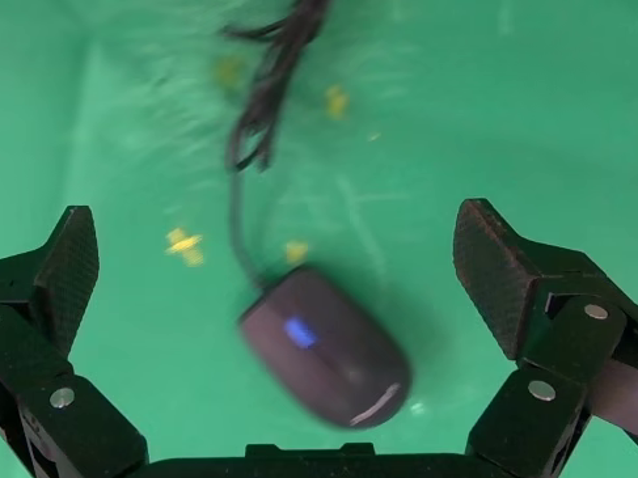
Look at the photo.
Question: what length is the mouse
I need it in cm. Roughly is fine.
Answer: 10 cm

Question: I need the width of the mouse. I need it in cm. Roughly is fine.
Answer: 6 cm

